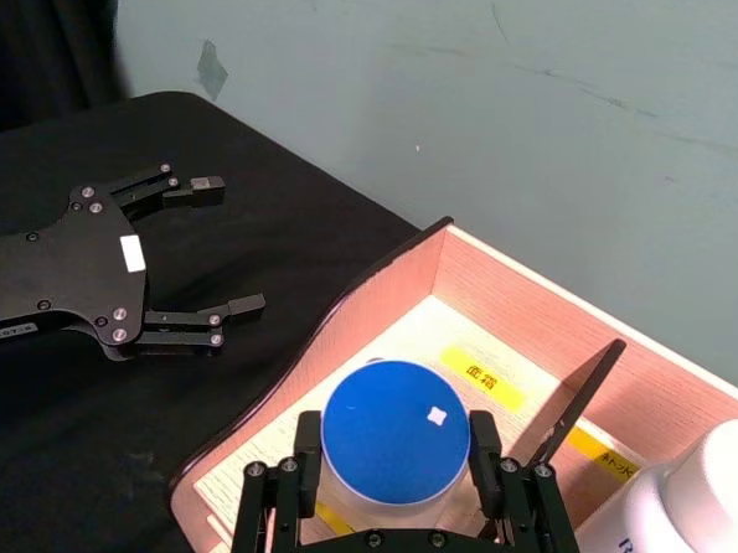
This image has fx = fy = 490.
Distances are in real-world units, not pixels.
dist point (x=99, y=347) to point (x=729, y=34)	44.9 cm.
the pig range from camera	Not in this picture.
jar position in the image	(x=395, y=430)
